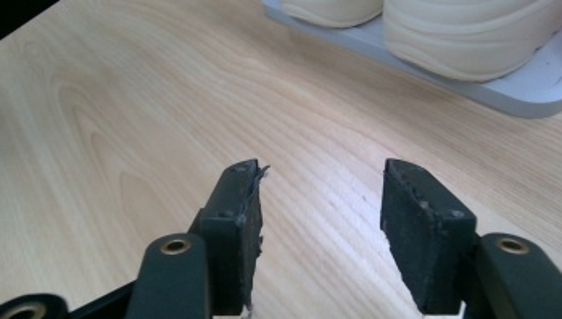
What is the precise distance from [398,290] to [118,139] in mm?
225

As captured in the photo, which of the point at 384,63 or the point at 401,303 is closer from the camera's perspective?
the point at 401,303

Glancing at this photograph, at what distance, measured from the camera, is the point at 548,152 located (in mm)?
172

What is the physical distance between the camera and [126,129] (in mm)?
275

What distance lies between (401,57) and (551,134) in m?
0.088

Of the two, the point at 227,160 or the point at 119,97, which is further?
the point at 119,97

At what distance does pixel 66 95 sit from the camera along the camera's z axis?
324mm

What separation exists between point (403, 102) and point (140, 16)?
287 mm

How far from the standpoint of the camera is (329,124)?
22.2 centimetres

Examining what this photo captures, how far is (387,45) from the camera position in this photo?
210 mm

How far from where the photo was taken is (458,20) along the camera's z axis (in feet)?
0.542

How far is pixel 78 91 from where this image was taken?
1.060 ft

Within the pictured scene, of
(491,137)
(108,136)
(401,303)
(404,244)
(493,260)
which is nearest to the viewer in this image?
(493,260)

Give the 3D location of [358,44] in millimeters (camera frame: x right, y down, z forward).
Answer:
(54, -80, 244)

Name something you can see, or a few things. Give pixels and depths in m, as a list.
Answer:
- shoes (469, 24): 0.165 m

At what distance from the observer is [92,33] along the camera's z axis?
1.231 ft

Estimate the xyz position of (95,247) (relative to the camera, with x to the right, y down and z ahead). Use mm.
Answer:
(-116, 55, 222)

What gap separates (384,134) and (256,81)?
10.7 cm
